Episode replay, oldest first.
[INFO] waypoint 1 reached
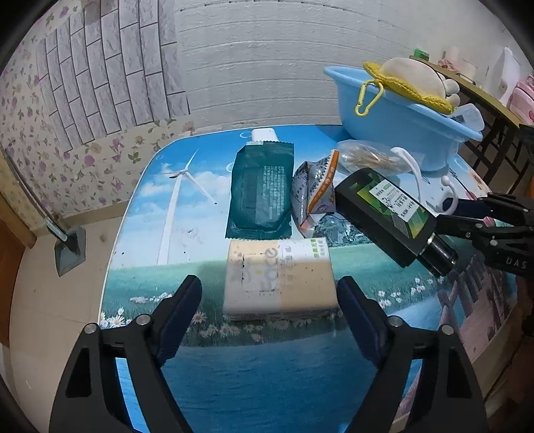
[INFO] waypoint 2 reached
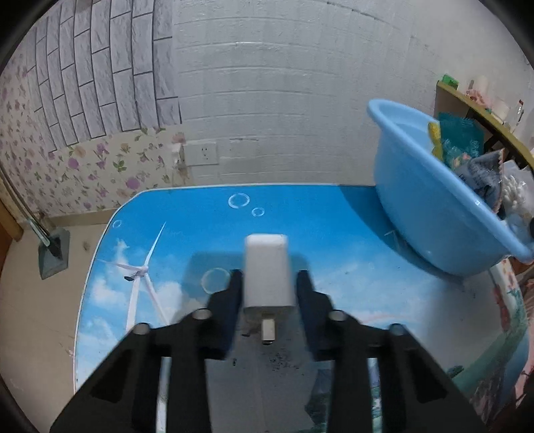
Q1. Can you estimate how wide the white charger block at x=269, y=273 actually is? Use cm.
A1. 2.6 cm.

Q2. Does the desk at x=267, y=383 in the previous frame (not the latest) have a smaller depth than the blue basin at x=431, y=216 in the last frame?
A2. Yes.

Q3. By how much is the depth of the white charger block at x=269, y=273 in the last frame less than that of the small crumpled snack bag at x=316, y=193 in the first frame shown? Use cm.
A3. 3.8 cm.

